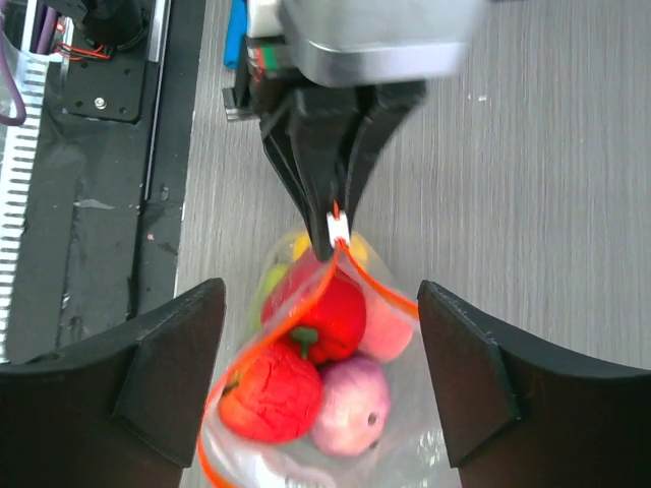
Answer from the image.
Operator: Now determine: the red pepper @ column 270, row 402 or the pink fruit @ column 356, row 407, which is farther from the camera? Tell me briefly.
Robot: The pink fruit is farther.
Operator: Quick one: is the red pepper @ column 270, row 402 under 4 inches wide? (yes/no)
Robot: Yes.
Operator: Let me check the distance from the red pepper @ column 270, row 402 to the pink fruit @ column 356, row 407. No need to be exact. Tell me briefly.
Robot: ~3 inches
